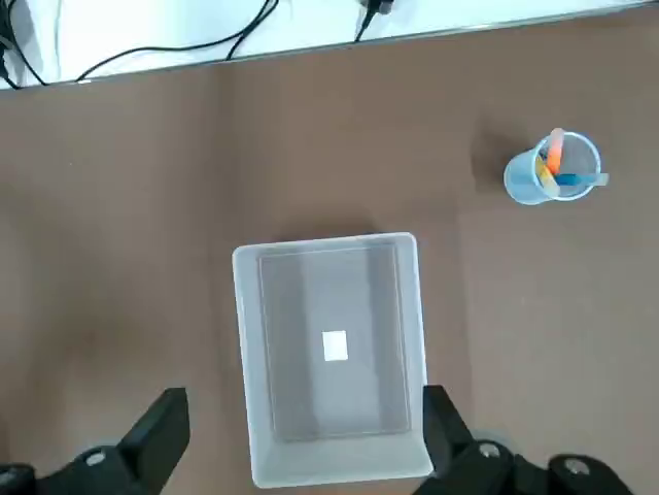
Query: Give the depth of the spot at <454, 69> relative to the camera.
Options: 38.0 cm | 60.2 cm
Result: 60.2 cm
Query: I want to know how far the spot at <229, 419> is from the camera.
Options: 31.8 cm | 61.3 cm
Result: 61.3 cm
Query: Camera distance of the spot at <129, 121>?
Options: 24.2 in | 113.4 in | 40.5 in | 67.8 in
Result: 24.2 in
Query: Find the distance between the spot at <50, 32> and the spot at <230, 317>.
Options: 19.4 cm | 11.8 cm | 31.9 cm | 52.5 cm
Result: 52.5 cm
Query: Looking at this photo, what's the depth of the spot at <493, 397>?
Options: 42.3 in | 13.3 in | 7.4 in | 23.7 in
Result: 23.7 in
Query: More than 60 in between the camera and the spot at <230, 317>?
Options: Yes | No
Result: No
